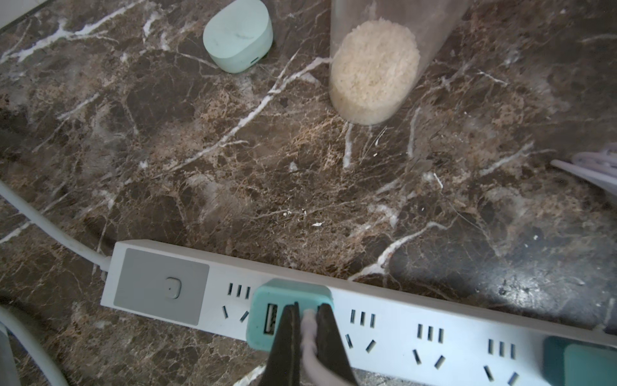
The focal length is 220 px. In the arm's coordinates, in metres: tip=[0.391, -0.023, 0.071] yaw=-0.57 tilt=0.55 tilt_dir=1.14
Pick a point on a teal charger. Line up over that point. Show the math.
Teal charger: pixel (290, 292)
Spot straight below the gripper: (306, 314)
Offset right in the picture ≈ -0.009 m
Offset up in the picture ≈ 0.005 m
Picture right, in the arm's axes = (cos(yaw), sin(yaw)) = (cos(-0.57), sin(-0.57)) = (0.842, -0.540)
Picture up, in the arm's axes = (-sin(yaw), cos(yaw)) = (0.540, 0.842)
Move = offset right · picture right + offset up · picture up = -0.009 · (0.842, -0.540) + 0.005 · (0.540, 0.842) = (-0.005, 0.009) m
Target = tip + move = (0.391, -0.023) + (-0.005, 0.009) = (0.386, -0.014) m
Distance to move = √((-0.005)² + 0.009²) = 0.010 m
Lined up before the move (within 0.02 m)? 0.010 < 0.02, so yes
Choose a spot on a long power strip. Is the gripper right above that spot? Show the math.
Long power strip: pixel (394, 311)
Spot straight below the gripper: (306, 314)
Offset right in the picture ≈ 0.053 m
Offset up in the picture ≈ -0.018 m
Picture right, in the arm's axes = (cos(yaw), sin(yaw)) = (cos(-0.57), sin(-0.57)) = (0.842, -0.540)
Picture up, in the arm's axes = (-sin(yaw), cos(yaw)) = (0.540, 0.842)
Move = offset right · picture right + offset up · picture up = 0.053 · (0.842, -0.540) + (-0.018) · (0.540, 0.842) = (0.035, -0.044) m
Target = tip + move = (0.391, -0.023) + (0.035, -0.044) = (0.426, -0.067) m
Distance to move = √(0.035² + (-0.044)²) = 0.056 m
Lined up (within 0.02 m)? 0.056 ≥ 0.02, so no
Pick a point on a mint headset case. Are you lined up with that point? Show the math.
Mint headset case: pixel (237, 36)
Spot straight below the gripper: (306, 314)
Offset right in the picture ≈ -0.060 m
Offset up in the picture ≈ 0.174 m
Picture right, in the arm's axes = (cos(yaw), sin(yaw)) = (cos(-0.57), sin(-0.57)) = (0.842, -0.540)
Picture up, in the arm's axes = (-sin(yaw), cos(yaw)) = (0.540, 0.842)
Move = offset right · picture right + offset up · picture up = -0.060 · (0.842, -0.540) + 0.174 · (0.540, 0.842) = (0.043, 0.179) m
Target = tip + move = (0.391, -0.023) + (0.043, 0.179) = (0.434, 0.156) m
Distance to move = √(0.043² + 0.179²) = 0.184 m
Lined up (within 0.02 m)? 0.184 ≥ 0.02, so no
